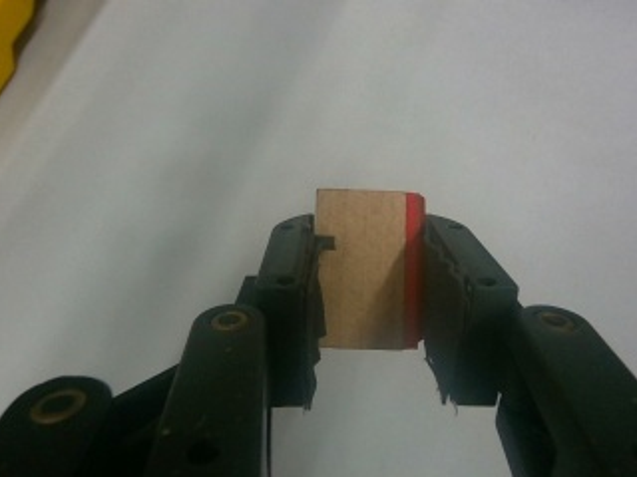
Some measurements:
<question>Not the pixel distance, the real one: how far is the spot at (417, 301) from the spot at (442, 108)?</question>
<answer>That's roughly 12.5 centimeters.</answer>
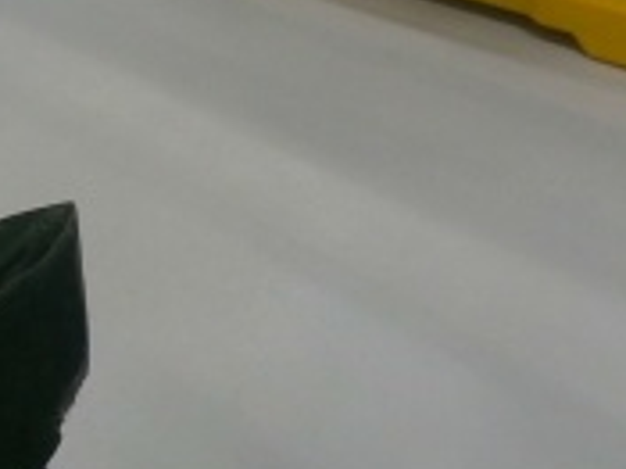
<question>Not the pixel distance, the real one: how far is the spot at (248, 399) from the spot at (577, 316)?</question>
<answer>That's roughly 9.1 centimeters.</answer>
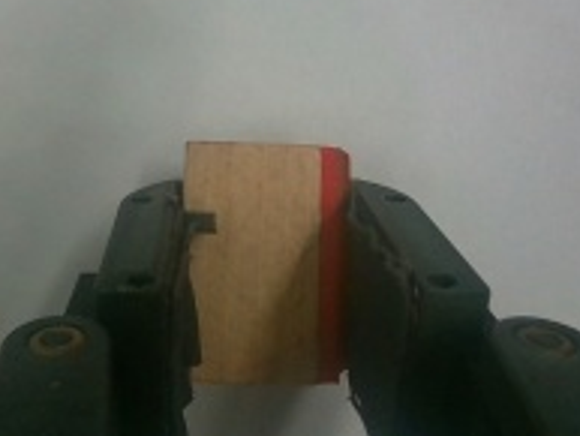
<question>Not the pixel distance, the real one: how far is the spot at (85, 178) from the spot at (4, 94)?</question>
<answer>That's roughly 2.3 centimeters.</answer>
